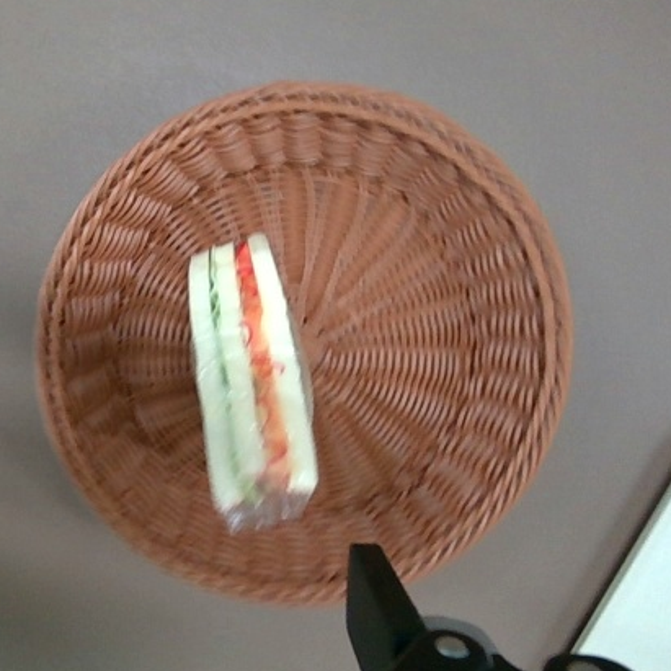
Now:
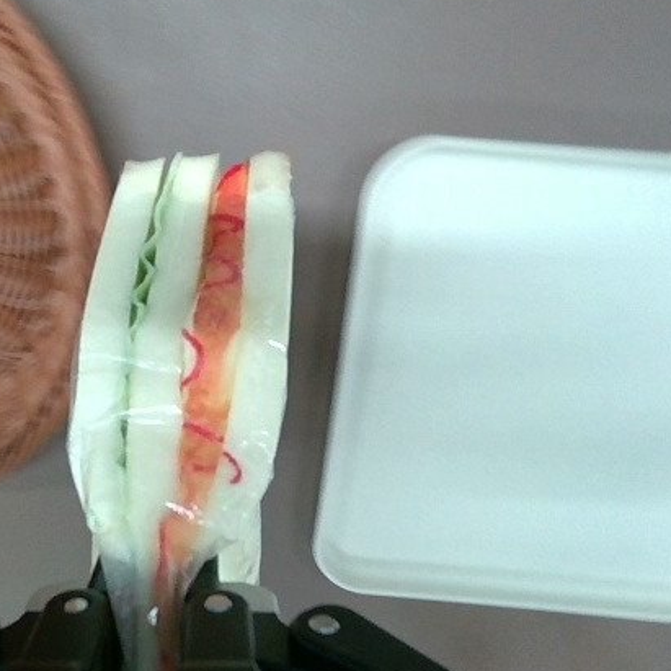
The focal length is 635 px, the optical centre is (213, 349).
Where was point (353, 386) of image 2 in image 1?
[618, 594]
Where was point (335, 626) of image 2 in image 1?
on the gripper
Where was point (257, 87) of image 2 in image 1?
[639, 353]
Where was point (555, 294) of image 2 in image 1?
out of view
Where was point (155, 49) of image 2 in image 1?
[579, 302]
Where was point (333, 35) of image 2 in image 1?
out of view
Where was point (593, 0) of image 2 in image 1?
out of view
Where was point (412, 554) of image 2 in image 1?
out of view
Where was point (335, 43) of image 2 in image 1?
out of view
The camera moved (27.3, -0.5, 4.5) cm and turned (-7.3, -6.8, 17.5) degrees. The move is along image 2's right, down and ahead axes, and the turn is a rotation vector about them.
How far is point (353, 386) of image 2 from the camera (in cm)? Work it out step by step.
In image 1: (618, 594)
Lens distortion: small
Without the rotation = (618, 594) rotated by (7.3, 6.8, -17.5) degrees = (767, 373)
Parallax in x = 767 - 353 = 414 px
Pixels from centre = 767 - 213 = 554 px
Depth = (focal length · move right - pixels from centre · move ahead) / parallax = (635 · 27.3 - 554 · 4.5) / 414 = (17335.5 - 2493) / 414 = 14842.5 / 414 = 35.9 cm
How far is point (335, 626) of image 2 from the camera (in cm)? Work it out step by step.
In image 1: it moves with the camera, so can't triangulate
Depth by eye ≈ 10.7 cm
